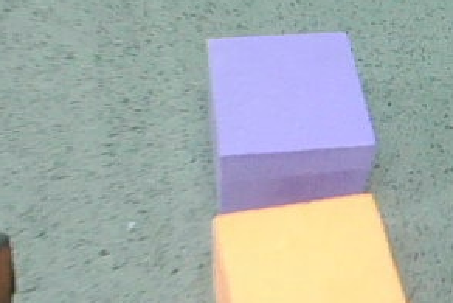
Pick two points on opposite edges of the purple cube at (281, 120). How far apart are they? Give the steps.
Real size ≈ 6.1 cm
Edges: (213, 126), (370, 114)
Apparent size = √((370 - 213)² + (126 - 114)²) = 157 px
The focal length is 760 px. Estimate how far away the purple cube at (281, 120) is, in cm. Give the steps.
Distance = focal length × real size / apparent size = 760 × 6.1 / 157 = 29.5 cm
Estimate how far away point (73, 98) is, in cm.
37.0
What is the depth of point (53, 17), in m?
0.403
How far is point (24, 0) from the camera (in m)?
0.409
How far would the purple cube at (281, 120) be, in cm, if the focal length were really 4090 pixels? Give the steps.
Distance = focal length × real size / apparent size = 4090 × 6.1 / 157 = 158.9 cm
